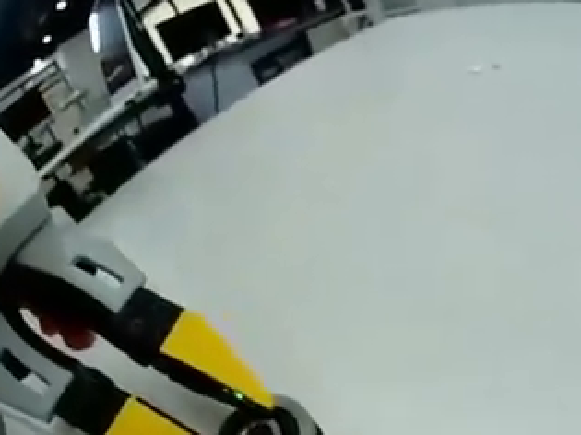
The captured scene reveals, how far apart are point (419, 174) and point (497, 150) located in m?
0.06

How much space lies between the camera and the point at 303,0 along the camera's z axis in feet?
8.58

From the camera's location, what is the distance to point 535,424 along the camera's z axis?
102mm

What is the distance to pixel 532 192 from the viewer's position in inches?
7.92

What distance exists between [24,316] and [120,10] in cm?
52.7

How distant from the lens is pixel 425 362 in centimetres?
14.5

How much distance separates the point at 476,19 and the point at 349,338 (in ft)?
2.54

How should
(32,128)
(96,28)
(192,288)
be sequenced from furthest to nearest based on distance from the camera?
(32,128) → (96,28) → (192,288)

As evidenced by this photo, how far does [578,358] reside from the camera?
0.373 ft

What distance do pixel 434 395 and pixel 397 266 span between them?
7.9 cm

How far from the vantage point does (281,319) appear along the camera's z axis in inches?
7.89

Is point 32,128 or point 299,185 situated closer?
point 299,185

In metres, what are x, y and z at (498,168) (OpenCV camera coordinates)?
(0.137, -0.036, 0.232)

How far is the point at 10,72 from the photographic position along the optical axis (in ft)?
12.03

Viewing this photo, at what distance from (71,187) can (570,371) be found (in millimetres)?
3943

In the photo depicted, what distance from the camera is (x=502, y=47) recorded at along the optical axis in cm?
45.7

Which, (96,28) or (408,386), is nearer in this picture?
(408,386)

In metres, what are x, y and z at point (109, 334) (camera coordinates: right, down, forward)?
(-0.074, 0.046, 0.142)

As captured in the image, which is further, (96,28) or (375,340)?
(96,28)

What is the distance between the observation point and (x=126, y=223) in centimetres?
43.0

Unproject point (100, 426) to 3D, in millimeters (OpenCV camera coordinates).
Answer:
(-67, 70, 109)

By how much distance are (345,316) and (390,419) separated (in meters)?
0.06

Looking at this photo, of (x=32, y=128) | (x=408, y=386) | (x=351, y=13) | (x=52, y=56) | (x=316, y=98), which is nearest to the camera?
(x=408, y=386)
